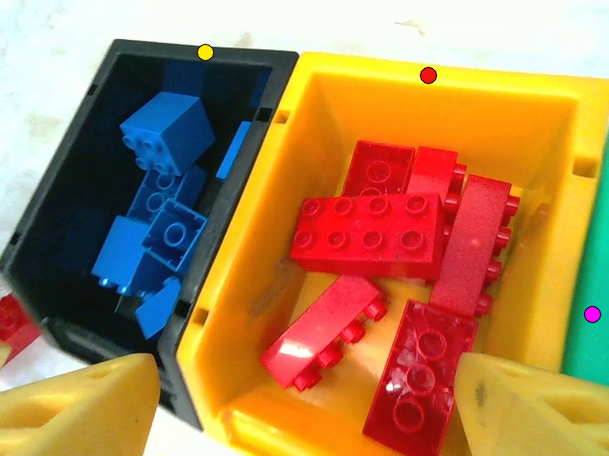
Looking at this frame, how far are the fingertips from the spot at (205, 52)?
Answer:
That's about 16.8 cm.
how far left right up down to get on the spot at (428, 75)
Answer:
4.9 cm to the right and 6.4 cm up to line up with the spot at (428, 75).
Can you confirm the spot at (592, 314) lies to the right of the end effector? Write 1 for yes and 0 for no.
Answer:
1
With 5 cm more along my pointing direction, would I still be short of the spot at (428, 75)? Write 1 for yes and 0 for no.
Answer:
1
